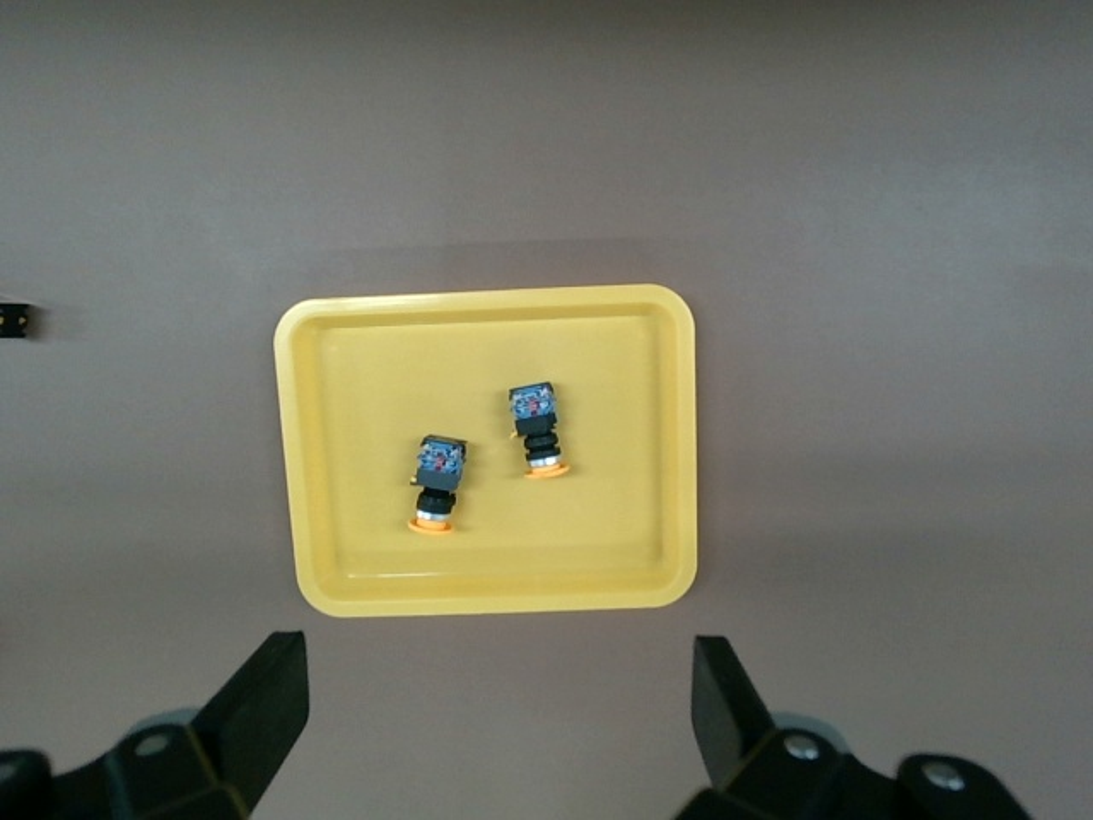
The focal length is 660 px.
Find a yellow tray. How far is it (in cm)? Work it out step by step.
Pixel: (378, 371)
Opposite edges: (286, 458), (694, 444)
Size in pixels = sqrt((694 - 286)**2 + (458 - 444)**2) = 408 px
Physical size ~ 33.7 cm
Distance from the camera = focal length * physical size / size in pixels = 660 * 33.7 / 408 = 54.5 cm
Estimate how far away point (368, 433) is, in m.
0.563
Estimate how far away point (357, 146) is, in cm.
53.4
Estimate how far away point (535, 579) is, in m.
0.572
